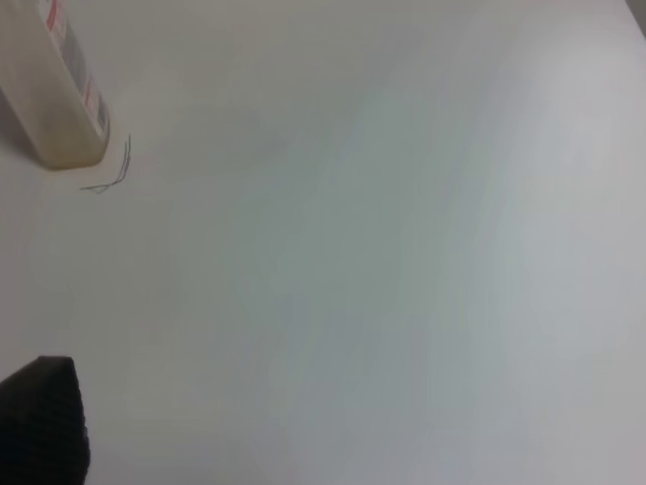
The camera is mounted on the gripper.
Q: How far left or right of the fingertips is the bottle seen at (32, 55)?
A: 18.5 cm to the left
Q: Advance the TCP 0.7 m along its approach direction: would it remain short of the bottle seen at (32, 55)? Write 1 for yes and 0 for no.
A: 0
